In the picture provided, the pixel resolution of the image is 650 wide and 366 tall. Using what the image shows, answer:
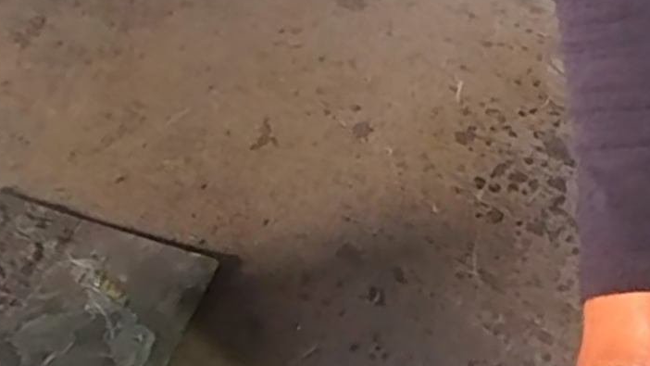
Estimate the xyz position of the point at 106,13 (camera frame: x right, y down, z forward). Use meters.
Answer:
(-0.198, -0.154, 0.679)

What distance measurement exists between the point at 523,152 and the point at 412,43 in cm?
15.1

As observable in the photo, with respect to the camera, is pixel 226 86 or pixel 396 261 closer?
pixel 396 261

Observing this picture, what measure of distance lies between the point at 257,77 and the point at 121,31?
135 mm

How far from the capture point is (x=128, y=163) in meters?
0.571

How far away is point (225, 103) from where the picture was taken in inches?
23.99

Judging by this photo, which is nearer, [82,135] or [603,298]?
[603,298]

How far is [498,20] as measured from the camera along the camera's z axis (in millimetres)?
674

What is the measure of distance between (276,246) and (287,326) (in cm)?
6.3

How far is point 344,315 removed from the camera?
0.489 metres

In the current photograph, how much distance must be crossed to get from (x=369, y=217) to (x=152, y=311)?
166 mm

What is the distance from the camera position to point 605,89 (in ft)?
1.159

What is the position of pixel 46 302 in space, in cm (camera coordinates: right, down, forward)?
(-18.0, 7.7, 48.5)

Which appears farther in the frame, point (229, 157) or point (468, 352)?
point (229, 157)

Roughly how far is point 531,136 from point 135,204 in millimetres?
314

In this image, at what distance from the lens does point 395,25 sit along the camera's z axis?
672mm

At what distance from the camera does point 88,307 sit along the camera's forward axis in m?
0.485

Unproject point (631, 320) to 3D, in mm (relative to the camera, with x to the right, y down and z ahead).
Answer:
(132, 59, 312)

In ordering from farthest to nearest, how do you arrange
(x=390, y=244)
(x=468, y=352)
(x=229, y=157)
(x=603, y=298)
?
1. (x=229, y=157)
2. (x=390, y=244)
3. (x=468, y=352)
4. (x=603, y=298)

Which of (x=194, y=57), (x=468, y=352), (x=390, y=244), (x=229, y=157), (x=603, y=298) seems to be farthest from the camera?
(x=194, y=57)

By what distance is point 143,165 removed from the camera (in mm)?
571

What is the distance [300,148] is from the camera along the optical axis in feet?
1.903

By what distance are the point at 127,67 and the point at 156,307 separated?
0.245 m
